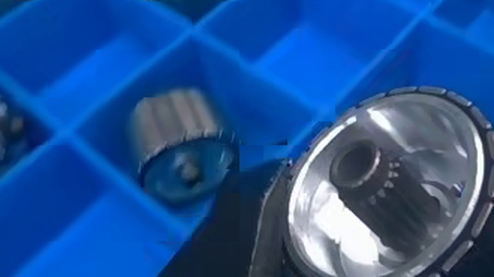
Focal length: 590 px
**the ridged silver roller at (183, 144), width
A) 2.9 cm
B) 5.7 cm**
A

**the depth at the ridged silver roller at (183, 144)?
A) 17.0 cm
B) 11.8 cm**
A

